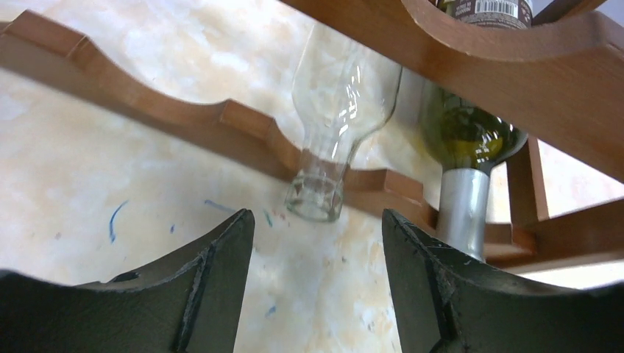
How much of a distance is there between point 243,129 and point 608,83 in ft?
0.470

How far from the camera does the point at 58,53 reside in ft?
0.476

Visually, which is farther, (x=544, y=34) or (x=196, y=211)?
(x=196, y=211)

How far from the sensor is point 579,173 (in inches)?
13.05

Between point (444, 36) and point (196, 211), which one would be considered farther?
point (196, 211)

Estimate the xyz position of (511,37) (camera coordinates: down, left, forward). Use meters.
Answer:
(-0.043, -0.060, 0.097)

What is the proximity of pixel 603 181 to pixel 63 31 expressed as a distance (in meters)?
0.477

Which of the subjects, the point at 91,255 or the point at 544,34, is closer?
the point at 544,34

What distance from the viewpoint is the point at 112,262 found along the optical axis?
153 millimetres

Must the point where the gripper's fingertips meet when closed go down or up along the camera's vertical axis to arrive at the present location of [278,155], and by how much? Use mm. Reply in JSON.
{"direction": "up", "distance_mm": 31}

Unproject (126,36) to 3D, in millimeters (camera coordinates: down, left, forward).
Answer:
(-91, 123, 203)

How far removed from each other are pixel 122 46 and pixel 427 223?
0.222 metres

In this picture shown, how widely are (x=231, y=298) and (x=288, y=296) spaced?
0.072m

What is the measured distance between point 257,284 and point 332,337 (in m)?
0.052

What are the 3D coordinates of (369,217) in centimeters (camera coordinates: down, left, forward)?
(2.8, -3.5, 21.5)

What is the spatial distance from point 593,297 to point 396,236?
82 millimetres

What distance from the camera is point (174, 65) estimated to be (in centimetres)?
20.8

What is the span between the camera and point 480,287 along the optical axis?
0.062 meters

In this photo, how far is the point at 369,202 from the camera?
196 mm

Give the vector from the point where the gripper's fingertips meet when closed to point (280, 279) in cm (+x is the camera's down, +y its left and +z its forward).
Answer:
(3.8, 2.0, 2.9)

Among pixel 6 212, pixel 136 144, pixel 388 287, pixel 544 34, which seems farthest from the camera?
pixel 388 287

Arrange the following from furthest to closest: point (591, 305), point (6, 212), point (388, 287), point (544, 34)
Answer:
point (388, 287) > point (6, 212) > point (544, 34) > point (591, 305)

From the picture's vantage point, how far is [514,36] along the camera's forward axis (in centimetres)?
9.7

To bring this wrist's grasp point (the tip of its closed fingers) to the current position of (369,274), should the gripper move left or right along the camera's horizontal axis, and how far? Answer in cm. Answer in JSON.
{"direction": "right", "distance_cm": 3.3}

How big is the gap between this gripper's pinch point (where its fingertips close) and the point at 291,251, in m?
0.048

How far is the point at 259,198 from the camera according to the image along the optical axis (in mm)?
193

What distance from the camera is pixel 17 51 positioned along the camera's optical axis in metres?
0.148
